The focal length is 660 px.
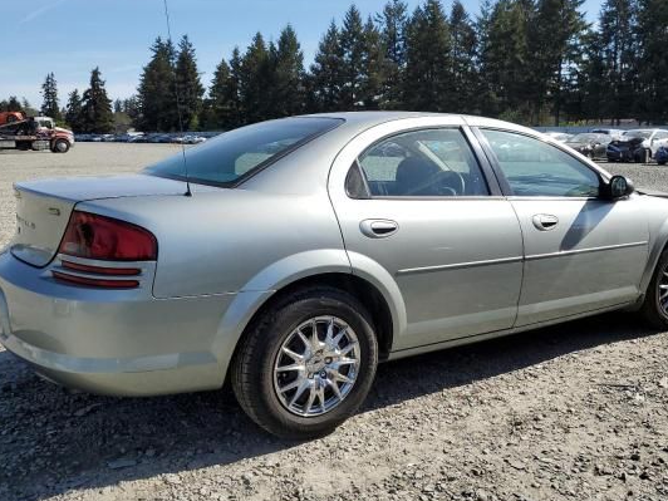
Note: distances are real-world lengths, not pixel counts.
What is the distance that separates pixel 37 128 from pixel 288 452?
4358cm

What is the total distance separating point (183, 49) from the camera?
453 centimetres

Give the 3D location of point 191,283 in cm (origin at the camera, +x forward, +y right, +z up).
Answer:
(283, -61, -14)

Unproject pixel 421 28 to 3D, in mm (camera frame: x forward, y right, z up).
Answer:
(78620, 10513, 26747)

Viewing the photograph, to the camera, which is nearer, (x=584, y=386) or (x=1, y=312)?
(x=1, y=312)

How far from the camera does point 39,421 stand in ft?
11.2

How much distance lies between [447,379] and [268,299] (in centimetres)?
153

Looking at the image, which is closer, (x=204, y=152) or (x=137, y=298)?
(x=137, y=298)

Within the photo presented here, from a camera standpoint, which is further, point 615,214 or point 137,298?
point 615,214

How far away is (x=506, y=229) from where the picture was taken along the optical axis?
3.78 meters

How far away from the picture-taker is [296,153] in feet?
11.0

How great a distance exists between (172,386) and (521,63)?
7453cm

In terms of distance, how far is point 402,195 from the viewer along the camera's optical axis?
3.54m

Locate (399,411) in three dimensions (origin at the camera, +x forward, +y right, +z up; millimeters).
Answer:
(3580, 362, -881)

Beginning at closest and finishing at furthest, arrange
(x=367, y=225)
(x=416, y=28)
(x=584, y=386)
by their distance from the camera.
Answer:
(x=367, y=225), (x=584, y=386), (x=416, y=28)

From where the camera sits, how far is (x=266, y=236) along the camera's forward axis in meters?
3.01

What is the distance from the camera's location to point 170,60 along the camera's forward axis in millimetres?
3794

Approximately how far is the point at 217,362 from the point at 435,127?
6.18 feet

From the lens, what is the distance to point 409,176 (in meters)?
3.67

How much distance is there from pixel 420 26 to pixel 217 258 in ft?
267

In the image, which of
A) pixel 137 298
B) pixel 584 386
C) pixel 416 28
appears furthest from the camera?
pixel 416 28

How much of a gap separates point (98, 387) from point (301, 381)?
91 centimetres

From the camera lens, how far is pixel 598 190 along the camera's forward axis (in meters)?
4.39
